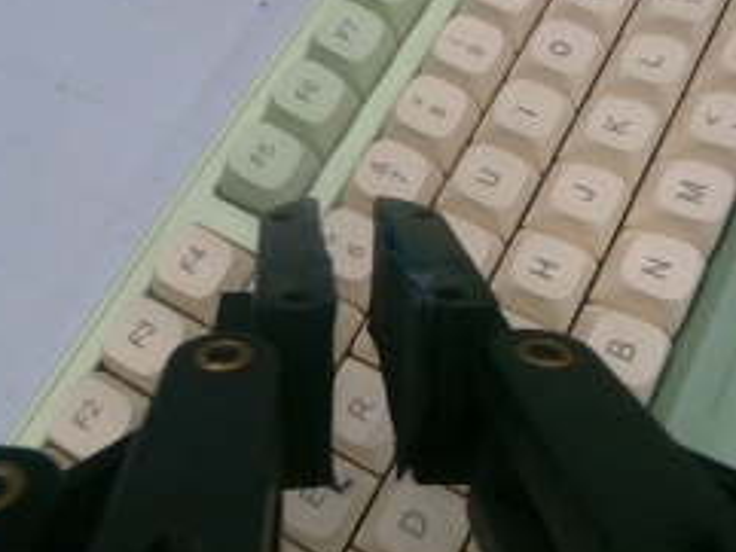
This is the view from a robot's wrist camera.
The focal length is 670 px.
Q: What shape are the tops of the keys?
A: The key tops are squares with rounded corners.
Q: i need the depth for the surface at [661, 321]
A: 13.2 centimeters
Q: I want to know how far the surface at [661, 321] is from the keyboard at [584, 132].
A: 4.4 centimeters
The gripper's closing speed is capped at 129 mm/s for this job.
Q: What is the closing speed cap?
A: The closing speed is capped at 129 mm/s.
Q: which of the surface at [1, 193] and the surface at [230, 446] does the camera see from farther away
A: the surface at [1, 193]
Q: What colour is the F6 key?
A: Light green
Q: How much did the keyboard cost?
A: Can't tell from the photo
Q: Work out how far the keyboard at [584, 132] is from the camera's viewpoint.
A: 14.9 centimeters
